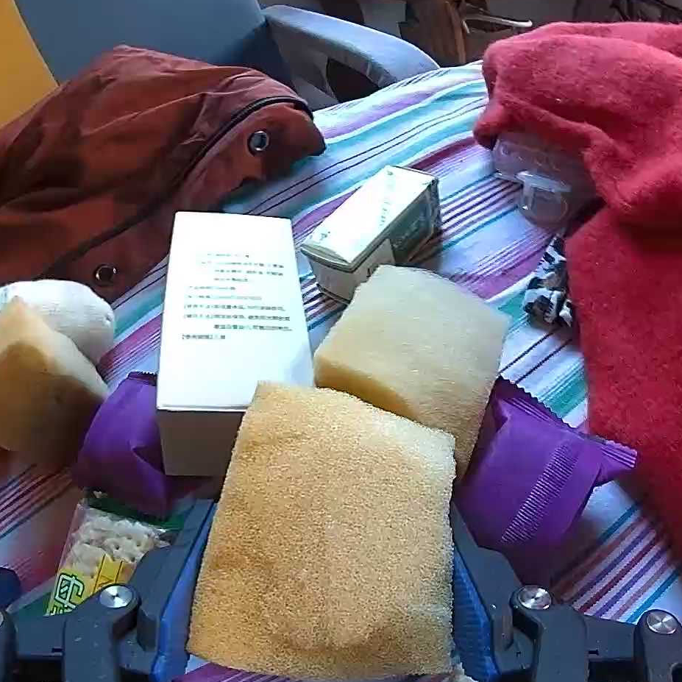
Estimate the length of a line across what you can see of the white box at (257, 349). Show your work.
Real size ≈ 5.2 cm
Edge pixels: (160, 342), (312, 354)
Apparent size = sqrt((312 - 160)^2 + (354 - 342)^2) = 152 px
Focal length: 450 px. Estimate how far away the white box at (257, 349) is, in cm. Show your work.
Depth = focal length * real size / apparent size = 450 * 5.2 / 152 = 15.4 cm
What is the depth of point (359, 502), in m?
0.097
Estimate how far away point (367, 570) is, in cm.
9.0
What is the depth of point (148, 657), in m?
0.066
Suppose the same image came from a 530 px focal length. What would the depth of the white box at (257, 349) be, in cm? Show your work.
Depth = focal length * real size / apparent size = 530 * 5.2 / 152 = 18.1 cm
